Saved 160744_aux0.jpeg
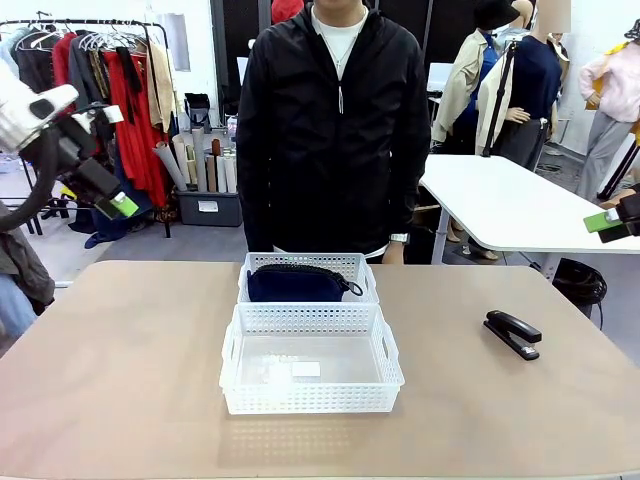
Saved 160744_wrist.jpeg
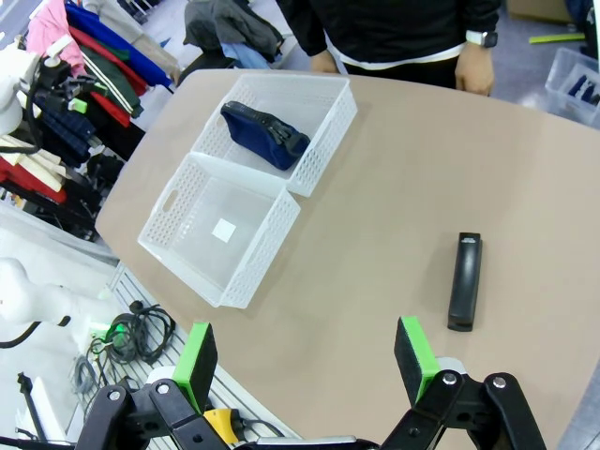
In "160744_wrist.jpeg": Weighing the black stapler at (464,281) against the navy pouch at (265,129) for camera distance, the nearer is the black stapler.
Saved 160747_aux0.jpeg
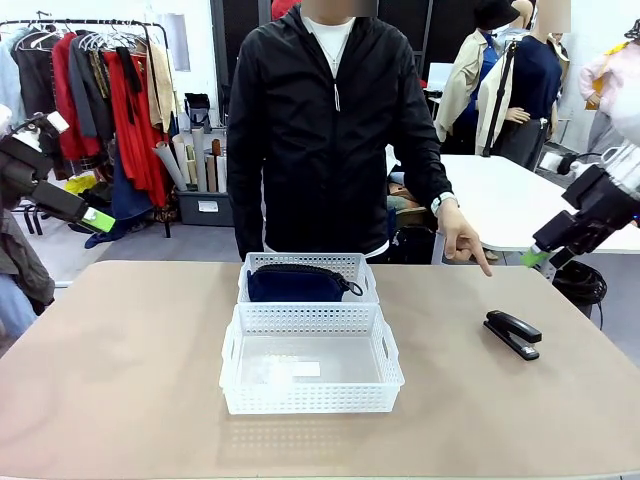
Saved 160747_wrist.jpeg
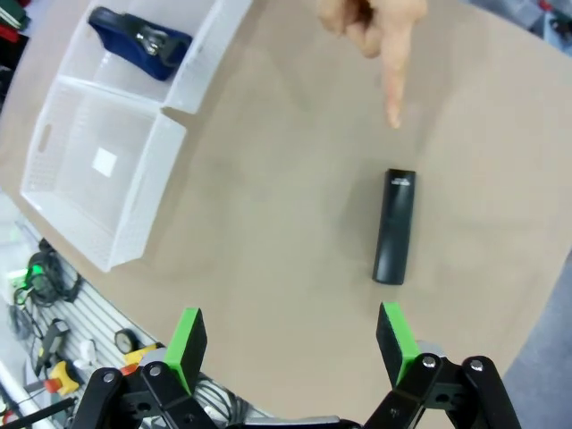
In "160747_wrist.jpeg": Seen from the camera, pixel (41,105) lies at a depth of 0.528 metres.
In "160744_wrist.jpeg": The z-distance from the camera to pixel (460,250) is 0.382 metres.
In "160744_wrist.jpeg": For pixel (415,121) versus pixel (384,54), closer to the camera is pixel (415,121).
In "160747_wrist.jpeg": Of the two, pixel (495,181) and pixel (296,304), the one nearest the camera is pixel (495,181).
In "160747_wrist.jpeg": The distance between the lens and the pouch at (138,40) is 0.330 metres.
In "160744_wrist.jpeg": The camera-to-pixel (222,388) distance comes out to 0.662 metres.
